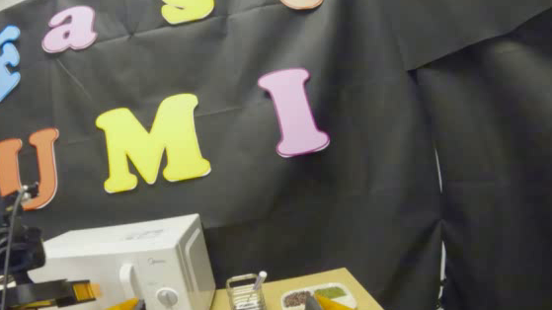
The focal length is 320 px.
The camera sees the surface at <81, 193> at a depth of 90 cm.
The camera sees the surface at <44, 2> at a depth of 95 cm.
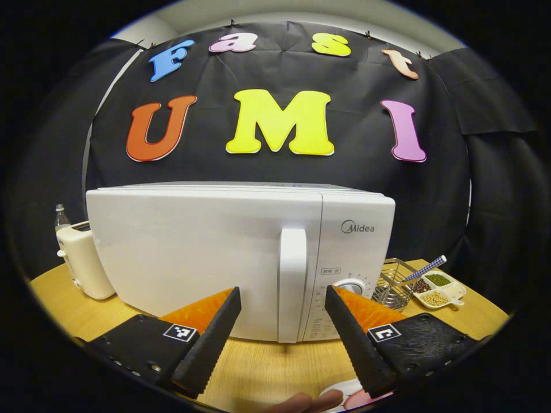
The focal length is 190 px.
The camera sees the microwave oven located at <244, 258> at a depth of 15 cm.
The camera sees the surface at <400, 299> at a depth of 24 cm.
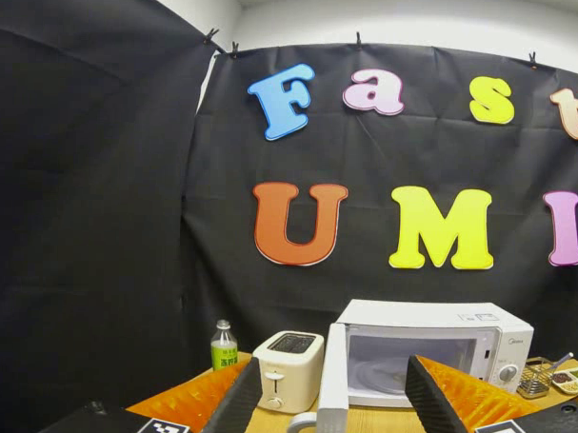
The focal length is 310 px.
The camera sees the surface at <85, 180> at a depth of 72 cm.
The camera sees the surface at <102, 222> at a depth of 76 cm.
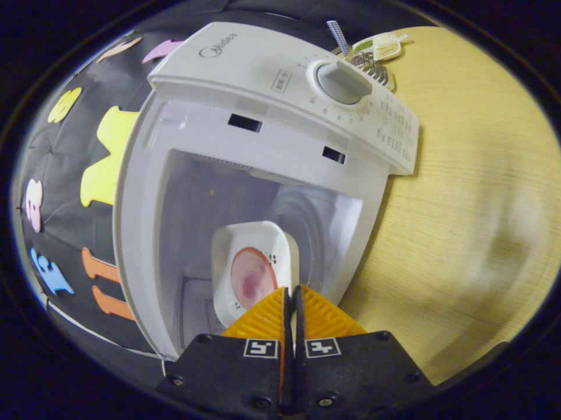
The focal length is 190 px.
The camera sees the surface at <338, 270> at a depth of 19 cm.
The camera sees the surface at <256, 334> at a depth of 8 cm.
